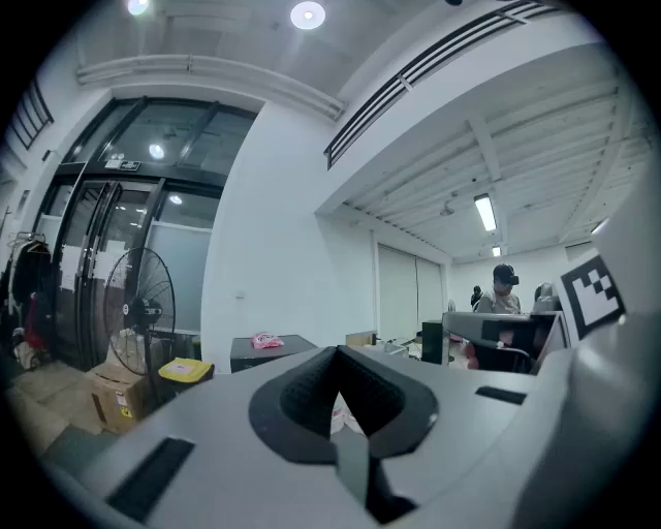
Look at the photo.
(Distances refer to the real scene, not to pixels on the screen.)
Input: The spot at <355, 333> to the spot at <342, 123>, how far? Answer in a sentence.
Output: From the spot at <355, 333> to the spot at <342, 123> it is 12 feet.
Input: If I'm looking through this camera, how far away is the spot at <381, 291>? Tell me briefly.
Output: The depth of the spot at <381, 291> is 9 feet.
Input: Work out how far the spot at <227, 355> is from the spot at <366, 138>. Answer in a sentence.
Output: The spot at <227, 355> and the spot at <366, 138> sit about 8 feet from each other.
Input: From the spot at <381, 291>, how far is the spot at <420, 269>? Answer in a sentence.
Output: The spot at <420, 269> lies at a distance from the spot at <381, 291> of about 6 feet.
